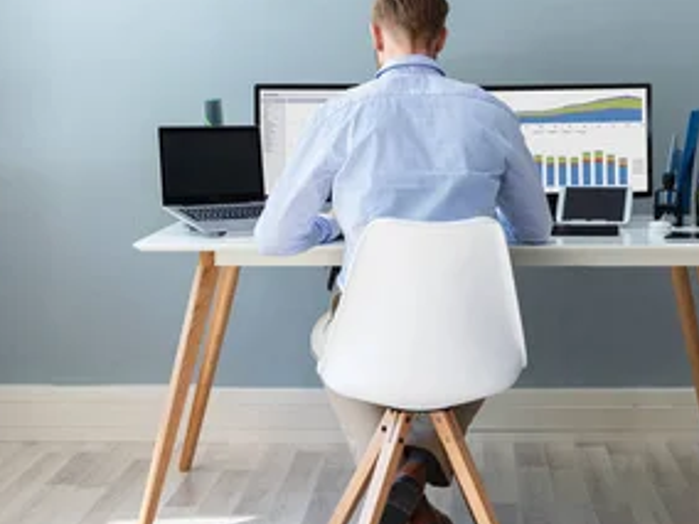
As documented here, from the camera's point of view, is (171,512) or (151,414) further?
(151,414)

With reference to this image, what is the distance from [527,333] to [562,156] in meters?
0.67

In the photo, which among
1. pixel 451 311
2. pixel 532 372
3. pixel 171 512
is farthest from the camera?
pixel 532 372

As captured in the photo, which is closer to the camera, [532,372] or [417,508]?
[417,508]

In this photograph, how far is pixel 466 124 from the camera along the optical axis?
307 centimetres

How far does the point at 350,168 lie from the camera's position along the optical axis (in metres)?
3.09

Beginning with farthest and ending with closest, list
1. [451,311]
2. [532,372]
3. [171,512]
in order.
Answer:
[532,372] → [171,512] → [451,311]

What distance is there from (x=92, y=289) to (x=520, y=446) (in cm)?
135

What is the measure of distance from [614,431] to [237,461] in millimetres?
1099

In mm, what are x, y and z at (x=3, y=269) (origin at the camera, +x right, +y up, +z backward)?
(-1023, -19, -4460)

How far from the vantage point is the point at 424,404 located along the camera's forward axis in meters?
2.99

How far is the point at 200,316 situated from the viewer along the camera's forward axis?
11.2ft

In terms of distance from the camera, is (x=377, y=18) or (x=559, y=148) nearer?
(x=377, y=18)

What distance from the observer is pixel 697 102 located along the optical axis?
13.9 feet

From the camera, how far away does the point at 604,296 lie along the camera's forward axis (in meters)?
4.32

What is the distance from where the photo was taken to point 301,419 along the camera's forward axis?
14.4ft

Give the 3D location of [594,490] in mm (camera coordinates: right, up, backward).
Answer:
(633, -592, -3792)

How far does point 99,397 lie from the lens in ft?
14.6

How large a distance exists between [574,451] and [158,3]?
5.83 feet

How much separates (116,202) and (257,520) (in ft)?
4.02

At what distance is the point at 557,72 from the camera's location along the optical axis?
4.24 meters

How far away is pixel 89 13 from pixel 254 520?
164cm

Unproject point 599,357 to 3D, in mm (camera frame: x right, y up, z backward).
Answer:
(741, -286, -4335)
